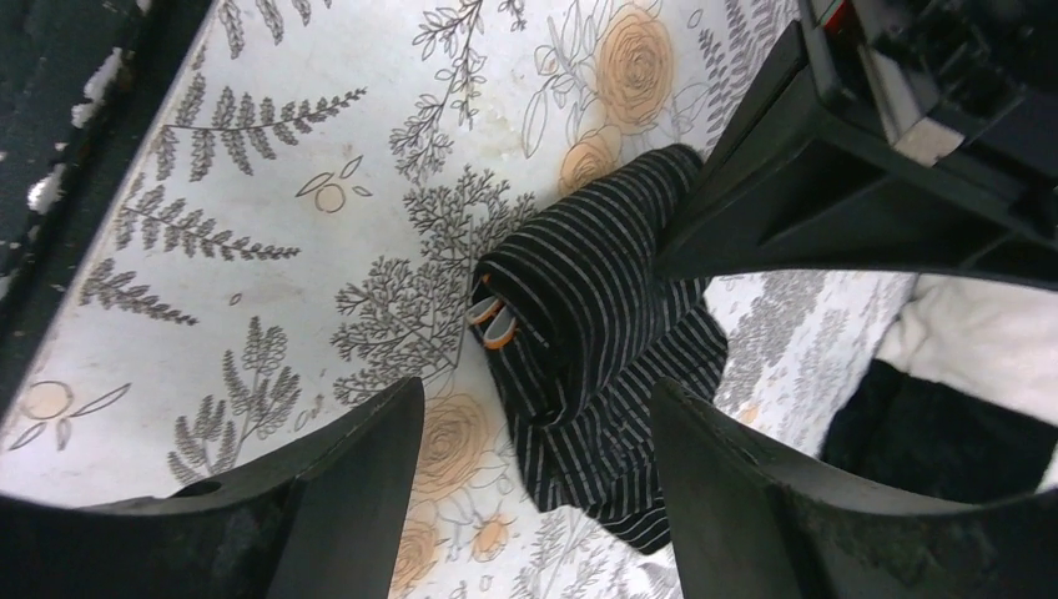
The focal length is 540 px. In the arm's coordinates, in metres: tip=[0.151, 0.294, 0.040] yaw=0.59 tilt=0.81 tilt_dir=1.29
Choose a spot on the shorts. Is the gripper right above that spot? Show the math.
Shorts: at (588, 336)
Going straight down, the gripper lands at: (472, 336)
Gap right in the image ≈ 0.024 m
Gap up in the image ≈ 0.003 m
Image right, in the arm's axes = (cos(yaw), sin(yaw)) = (cos(0.59), sin(0.59)) = (0.831, 0.556)
Image up, in the arm's axes = (-sin(yaw), cos(yaw)) = (-0.556, 0.831)
Move = gap right · image right + gap up · image up = 0.024 · (0.831, 0.556) + 0.003 · (-0.556, 0.831) = (0.018, 0.016) m
New position = tip + move = (0.151, 0.294) + (0.018, 0.016) = (0.169, 0.310) m
Distance to move = √(0.018² + 0.016²) = 0.024 m
Lined up (within 0.02 m)? 0.024 ≥ 0.02, so no
